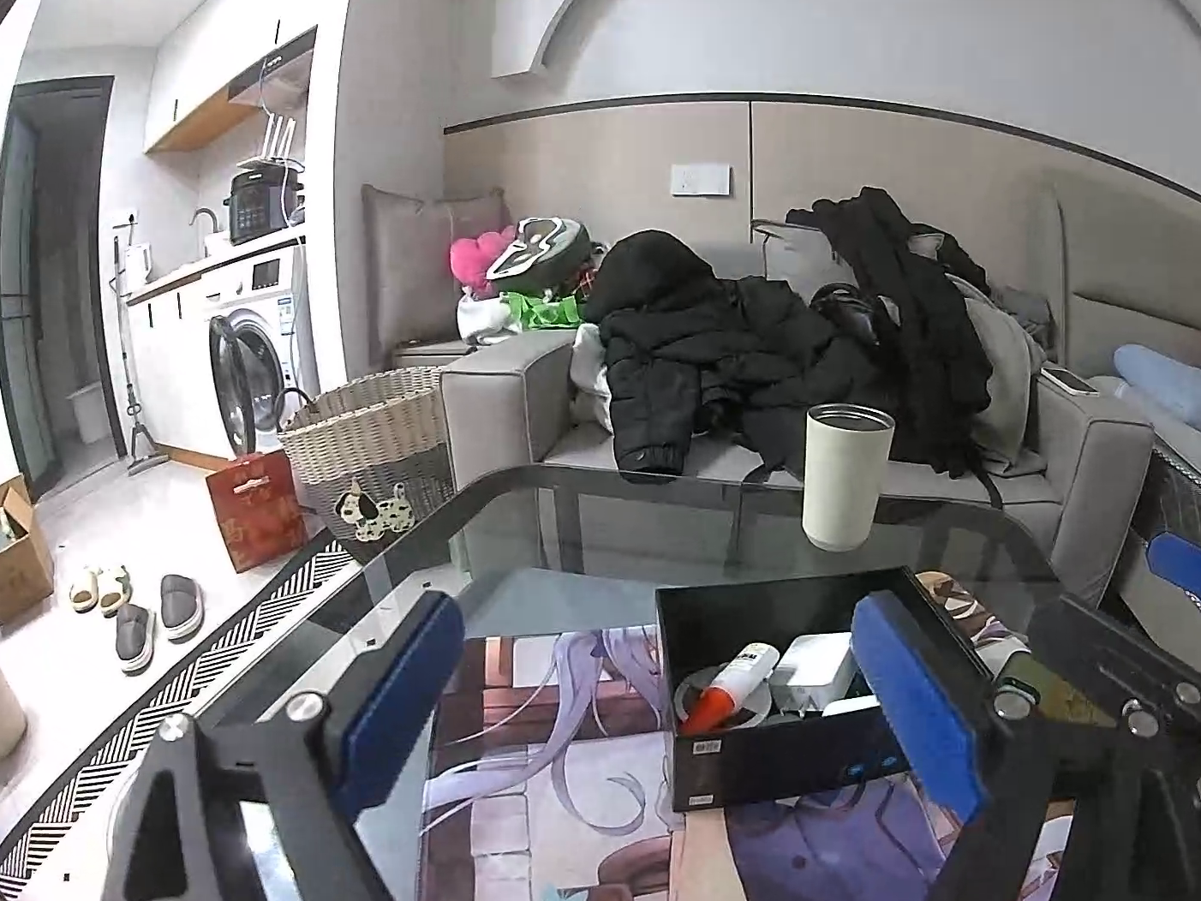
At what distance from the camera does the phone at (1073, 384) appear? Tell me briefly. Depth: 80.9 centimetres.
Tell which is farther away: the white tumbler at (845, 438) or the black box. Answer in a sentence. It would be the white tumbler.
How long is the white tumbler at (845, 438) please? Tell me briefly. Roughly 14.2 centimetres.
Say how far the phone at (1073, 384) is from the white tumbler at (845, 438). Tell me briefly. Roughly 78.1 centimetres.
